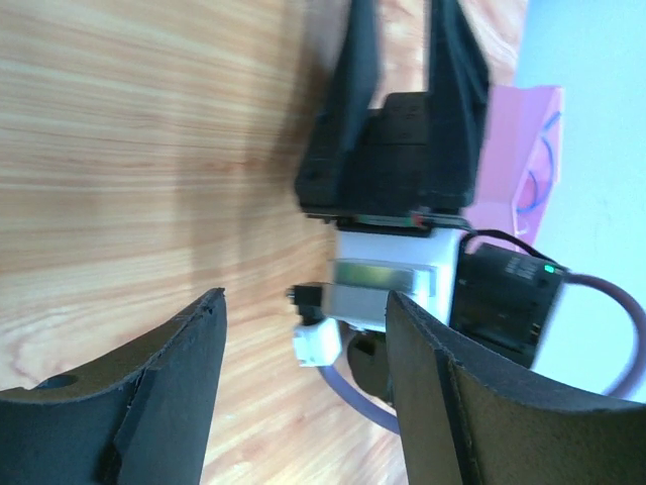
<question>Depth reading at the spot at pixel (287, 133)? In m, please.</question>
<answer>Approximately 0.242 m.</answer>
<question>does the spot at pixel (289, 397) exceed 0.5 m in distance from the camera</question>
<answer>no</answer>
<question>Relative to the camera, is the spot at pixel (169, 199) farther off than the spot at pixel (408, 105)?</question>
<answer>no</answer>
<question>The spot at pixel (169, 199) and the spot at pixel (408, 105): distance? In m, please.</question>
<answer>0.140 m</answer>
